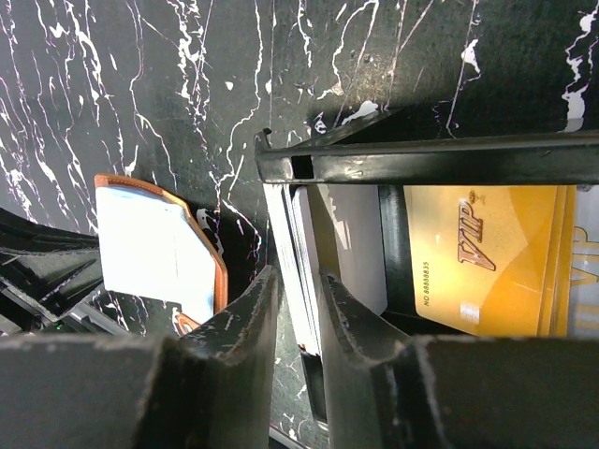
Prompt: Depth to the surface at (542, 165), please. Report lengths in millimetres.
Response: 72 millimetres.

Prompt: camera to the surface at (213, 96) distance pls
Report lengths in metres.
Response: 0.211 metres.

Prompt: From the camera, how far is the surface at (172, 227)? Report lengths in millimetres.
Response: 261 millimetres.

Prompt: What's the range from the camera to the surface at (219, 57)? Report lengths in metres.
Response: 0.198 metres.

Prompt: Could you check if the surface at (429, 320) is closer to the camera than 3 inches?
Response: No.

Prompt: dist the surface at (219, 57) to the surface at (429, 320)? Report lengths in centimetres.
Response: 17.5 centimetres.

